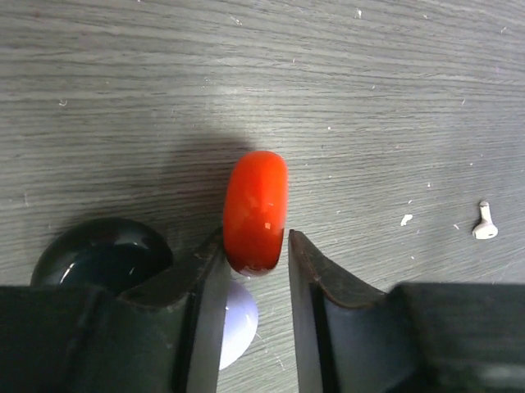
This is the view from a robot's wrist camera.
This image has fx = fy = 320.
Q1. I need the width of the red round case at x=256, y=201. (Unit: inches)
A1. 0.9 inches

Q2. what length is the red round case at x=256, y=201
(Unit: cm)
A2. 4.6 centimeters

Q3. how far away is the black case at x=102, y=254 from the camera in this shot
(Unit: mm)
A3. 108 millimeters

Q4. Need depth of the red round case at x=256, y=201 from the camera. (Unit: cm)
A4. 10.9 centimeters

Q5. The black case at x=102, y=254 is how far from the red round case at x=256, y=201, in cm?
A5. 5.5 centimeters

